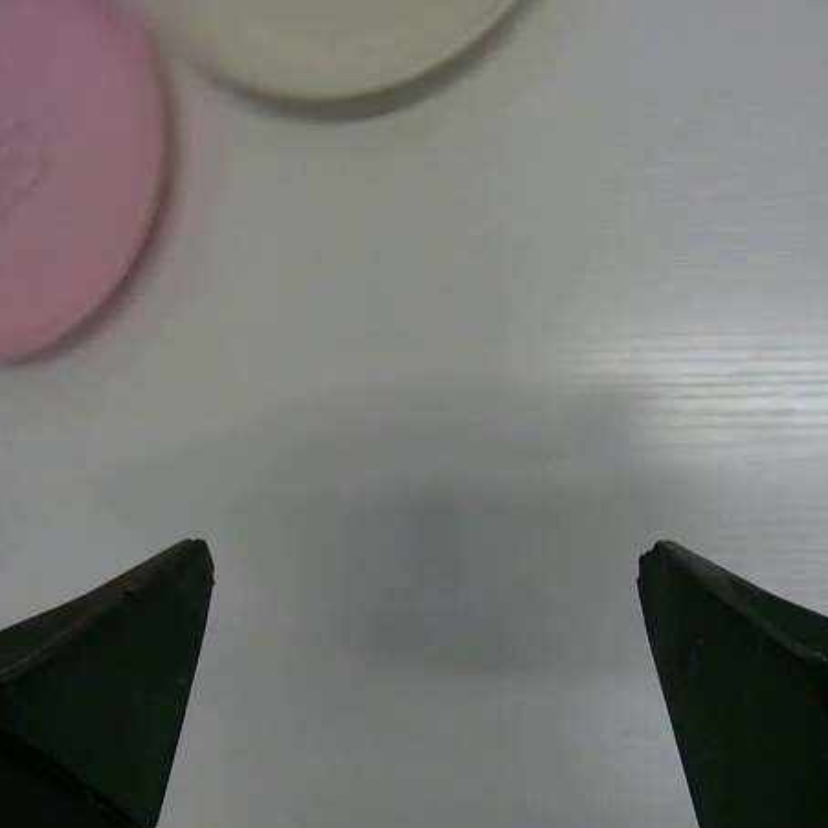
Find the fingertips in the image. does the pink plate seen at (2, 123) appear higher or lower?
Higher
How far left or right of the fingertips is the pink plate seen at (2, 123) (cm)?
Left: 20.9 cm
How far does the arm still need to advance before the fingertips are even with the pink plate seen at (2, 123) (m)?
0.274 m
